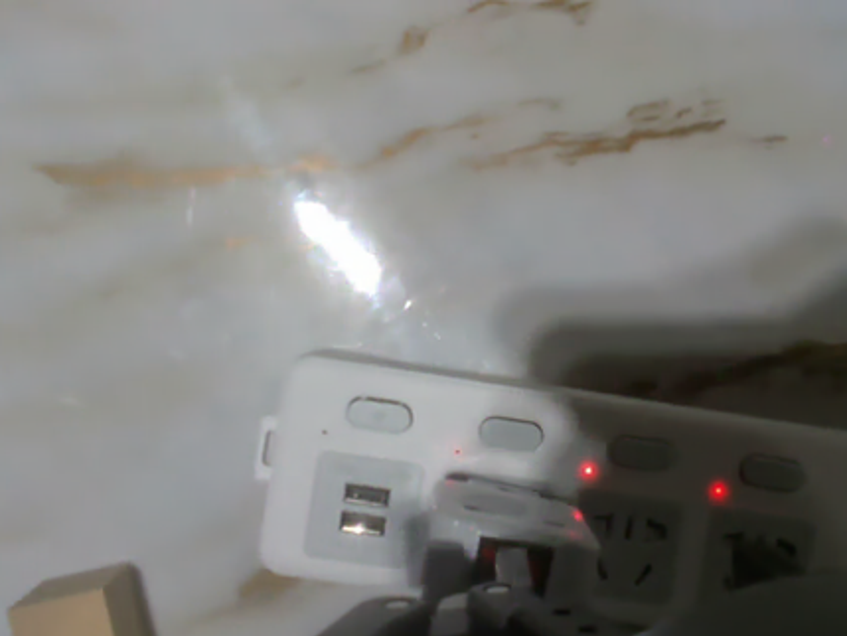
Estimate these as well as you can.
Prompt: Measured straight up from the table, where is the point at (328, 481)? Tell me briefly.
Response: It's 31 mm up.

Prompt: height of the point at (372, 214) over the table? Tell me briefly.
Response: It's 0 mm up.

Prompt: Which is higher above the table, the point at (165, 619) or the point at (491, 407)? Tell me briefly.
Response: It's the point at (491, 407).

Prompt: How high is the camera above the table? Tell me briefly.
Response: The camera is at 308 mm.

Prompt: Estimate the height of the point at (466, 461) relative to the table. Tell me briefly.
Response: Its height is 32 mm.

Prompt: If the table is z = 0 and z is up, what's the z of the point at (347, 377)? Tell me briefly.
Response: Its height is 31 mm.

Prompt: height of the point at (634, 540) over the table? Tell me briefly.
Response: It's 32 mm up.

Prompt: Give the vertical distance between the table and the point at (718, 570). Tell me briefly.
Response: It's 32 mm up.

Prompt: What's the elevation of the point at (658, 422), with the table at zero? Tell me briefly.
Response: Its height is 31 mm.

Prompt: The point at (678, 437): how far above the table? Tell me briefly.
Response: It's 31 mm up.

